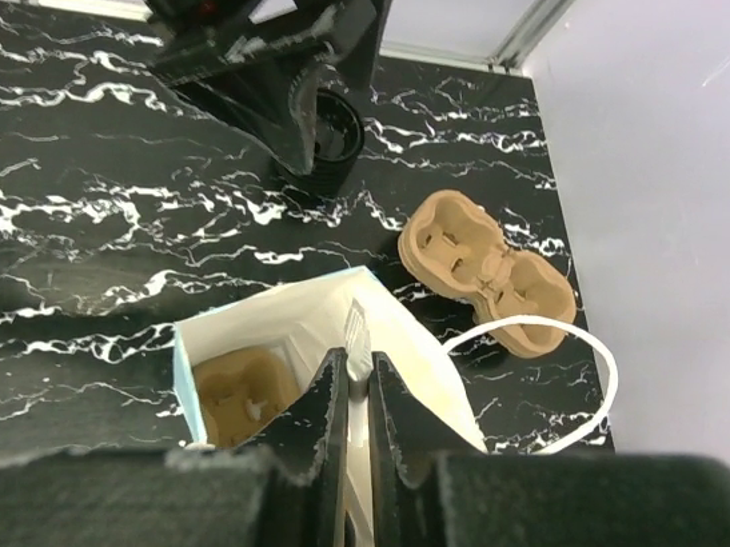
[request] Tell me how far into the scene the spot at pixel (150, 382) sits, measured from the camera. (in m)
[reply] 0.490 meters
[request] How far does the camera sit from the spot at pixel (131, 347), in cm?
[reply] 49.4 centimeters
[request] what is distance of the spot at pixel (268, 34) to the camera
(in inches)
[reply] 6.8 inches
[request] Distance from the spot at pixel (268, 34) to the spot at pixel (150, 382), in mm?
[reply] 405 millimeters
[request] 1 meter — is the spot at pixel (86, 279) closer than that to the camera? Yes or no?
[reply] Yes
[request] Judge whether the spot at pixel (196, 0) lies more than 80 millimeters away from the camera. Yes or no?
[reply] Yes
